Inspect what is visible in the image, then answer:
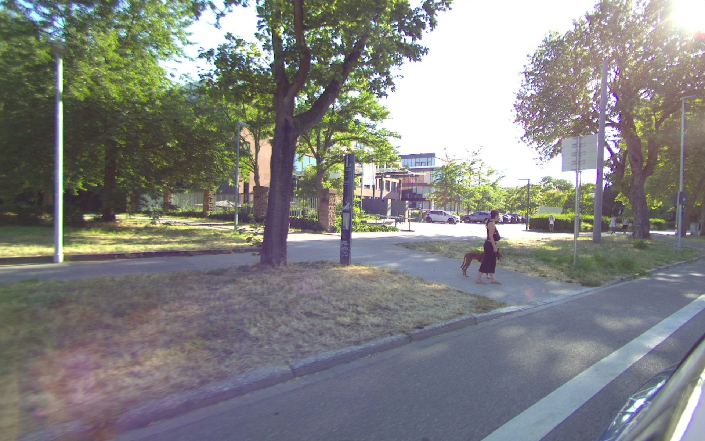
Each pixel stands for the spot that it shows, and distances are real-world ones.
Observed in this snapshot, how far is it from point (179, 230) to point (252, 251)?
737 cm

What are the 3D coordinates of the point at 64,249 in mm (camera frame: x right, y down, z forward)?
(-6639, 744, 8532)

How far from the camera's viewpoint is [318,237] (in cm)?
1498

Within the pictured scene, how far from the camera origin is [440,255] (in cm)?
1159

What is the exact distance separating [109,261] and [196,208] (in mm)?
18796

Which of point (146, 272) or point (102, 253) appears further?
point (102, 253)

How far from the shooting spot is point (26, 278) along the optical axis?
598 centimetres

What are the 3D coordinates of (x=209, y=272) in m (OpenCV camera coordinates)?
(-2.69, 1.06, 7.12)

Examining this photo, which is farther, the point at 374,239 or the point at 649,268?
the point at 374,239

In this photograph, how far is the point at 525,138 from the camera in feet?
92.1

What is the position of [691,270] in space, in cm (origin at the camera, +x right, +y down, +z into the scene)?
(1098, 167, 1165)

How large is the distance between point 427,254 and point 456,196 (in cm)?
4458

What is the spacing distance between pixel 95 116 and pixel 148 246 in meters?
5.85

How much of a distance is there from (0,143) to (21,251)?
831 centimetres

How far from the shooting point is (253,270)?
297 inches

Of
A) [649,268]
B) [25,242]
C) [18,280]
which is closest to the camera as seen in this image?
[18,280]

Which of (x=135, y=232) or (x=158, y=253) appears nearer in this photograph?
(x=158, y=253)

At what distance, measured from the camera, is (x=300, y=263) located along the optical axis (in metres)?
8.56

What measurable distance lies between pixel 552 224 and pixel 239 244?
28064 mm

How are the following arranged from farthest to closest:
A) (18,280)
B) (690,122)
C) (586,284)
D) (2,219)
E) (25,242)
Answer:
(690,122) → (2,219) → (25,242) → (586,284) → (18,280)

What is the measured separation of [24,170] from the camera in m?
13.0

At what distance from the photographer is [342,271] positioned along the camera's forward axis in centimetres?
793

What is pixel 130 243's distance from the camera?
404 inches
